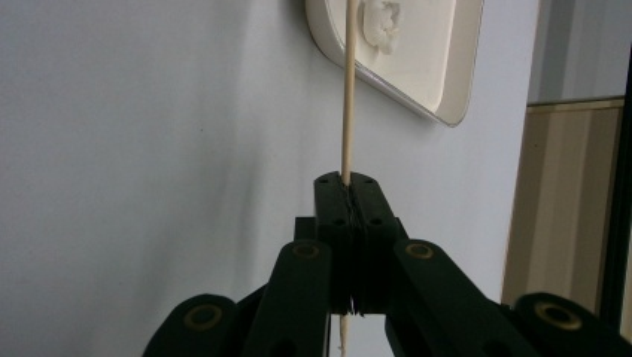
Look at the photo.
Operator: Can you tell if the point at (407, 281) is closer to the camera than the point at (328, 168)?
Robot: Yep.
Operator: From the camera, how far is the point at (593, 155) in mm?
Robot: 1042 mm.
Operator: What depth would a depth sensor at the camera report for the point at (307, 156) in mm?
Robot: 146 mm.
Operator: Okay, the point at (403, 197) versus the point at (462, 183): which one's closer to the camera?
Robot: The point at (403, 197).
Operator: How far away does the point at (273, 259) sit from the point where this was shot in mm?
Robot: 137 mm.
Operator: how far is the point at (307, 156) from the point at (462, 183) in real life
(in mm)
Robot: 184 mm.
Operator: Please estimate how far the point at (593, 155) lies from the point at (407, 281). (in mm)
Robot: 1324 mm.
